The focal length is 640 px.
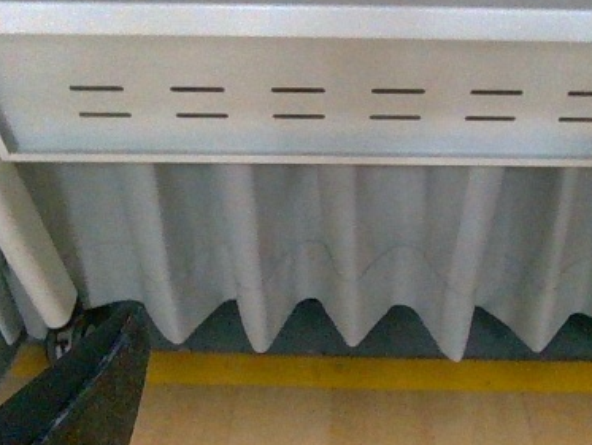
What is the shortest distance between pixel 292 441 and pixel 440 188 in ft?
1.111

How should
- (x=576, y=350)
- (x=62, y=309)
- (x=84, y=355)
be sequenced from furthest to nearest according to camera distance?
(x=576, y=350)
(x=62, y=309)
(x=84, y=355)

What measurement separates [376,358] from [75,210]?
0.421 metres

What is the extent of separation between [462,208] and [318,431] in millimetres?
313

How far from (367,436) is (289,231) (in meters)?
0.257

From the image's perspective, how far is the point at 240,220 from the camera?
71.6 cm

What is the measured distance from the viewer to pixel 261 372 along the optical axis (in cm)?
83.3

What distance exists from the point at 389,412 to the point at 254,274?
23.7cm

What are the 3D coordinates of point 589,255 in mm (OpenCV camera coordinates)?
(365, 41, 769)

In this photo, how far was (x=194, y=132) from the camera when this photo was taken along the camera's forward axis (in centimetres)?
54.8

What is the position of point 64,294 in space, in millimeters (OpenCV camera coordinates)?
(-251, 77, 711)

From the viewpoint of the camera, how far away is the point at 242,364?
842 millimetres

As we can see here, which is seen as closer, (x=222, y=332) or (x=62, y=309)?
(x=62, y=309)

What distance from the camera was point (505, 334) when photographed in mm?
852

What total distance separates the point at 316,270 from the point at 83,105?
36.3 cm

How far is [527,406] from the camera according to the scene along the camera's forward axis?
2.556 ft

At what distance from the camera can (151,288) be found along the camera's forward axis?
0.769m

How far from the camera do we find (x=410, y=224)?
74.9cm

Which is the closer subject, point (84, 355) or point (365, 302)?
point (84, 355)

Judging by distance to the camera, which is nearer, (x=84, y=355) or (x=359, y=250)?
(x=84, y=355)

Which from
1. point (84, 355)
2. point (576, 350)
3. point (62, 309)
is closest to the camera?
point (84, 355)

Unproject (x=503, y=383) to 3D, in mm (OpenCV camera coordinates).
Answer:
(266, 205, 807)

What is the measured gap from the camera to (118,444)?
9.3 cm
